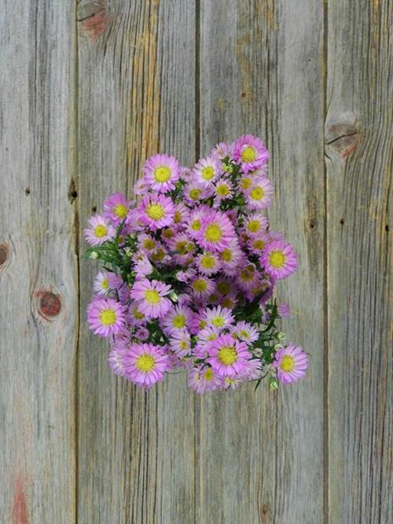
For a 7.9 cm opening, is the pink aster bouquet seen at [196, 274] narrow enough? (Y/N)
=> N.
For this image, determine the depth of the aster flower seen at [145, 364]. (Unit: centimeters)
=> 55.0 cm.
What's the straight distance from the aster flower seen at [145, 364] over to the pink aster bouquet seen at [196, 274] in centimeters?
=> 7.0 cm.
Does a 1 cm opening suffice to grasp the aster flower seen at [145, 364] across its width? (Y/N)
=> N.
